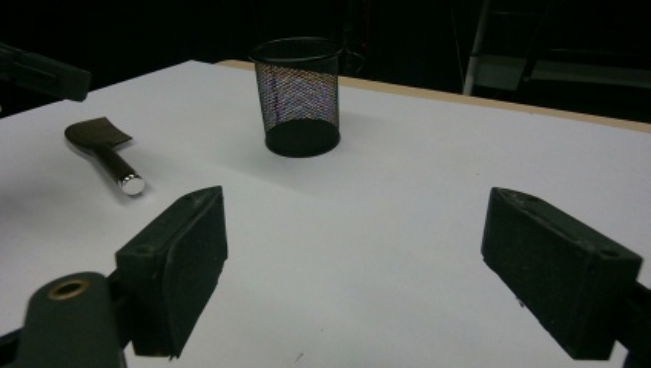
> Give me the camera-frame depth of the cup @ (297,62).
I'd estimate 28.2 cm.
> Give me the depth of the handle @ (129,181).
I'd estimate 28.5 cm.
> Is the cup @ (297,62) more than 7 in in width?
nope
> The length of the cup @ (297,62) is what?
close to 12.3 cm
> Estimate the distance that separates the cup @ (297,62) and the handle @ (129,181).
Close to 17.6 cm.
